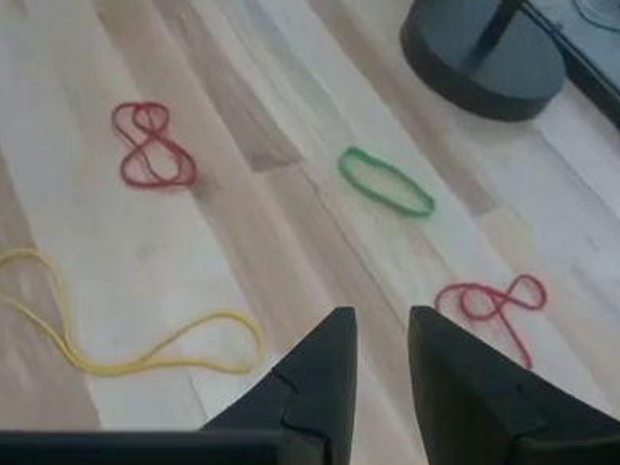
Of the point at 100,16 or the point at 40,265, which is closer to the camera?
the point at 40,265

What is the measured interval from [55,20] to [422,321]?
374 mm

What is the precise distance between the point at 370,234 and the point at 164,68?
186 mm

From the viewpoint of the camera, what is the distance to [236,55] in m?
0.398

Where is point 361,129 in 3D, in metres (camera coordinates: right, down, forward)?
(0.039, -0.077, 0.388)

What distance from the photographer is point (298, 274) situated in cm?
30.6

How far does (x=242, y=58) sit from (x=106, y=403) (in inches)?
10.41

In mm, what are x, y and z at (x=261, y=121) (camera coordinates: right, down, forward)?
(-33, -78, 367)

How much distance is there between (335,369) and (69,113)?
309 mm

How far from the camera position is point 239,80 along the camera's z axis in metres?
0.383

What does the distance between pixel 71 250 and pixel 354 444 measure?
178 millimetres

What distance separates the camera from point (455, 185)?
381 millimetres

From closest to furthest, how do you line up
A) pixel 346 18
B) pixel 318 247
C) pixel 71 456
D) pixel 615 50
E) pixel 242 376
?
pixel 71 456, pixel 242 376, pixel 318 247, pixel 346 18, pixel 615 50

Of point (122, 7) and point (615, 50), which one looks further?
point (615, 50)

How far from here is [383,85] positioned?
1.393ft

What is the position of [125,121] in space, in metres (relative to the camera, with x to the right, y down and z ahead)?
(-0.116, -0.070, 0.337)

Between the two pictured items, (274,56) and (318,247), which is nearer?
(318,247)

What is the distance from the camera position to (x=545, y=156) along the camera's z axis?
428mm

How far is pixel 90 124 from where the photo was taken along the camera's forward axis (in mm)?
328

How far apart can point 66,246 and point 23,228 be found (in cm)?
2.4

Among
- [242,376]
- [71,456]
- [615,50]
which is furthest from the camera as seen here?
[615,50]

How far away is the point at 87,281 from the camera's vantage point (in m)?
0.272

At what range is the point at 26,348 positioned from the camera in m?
0.247
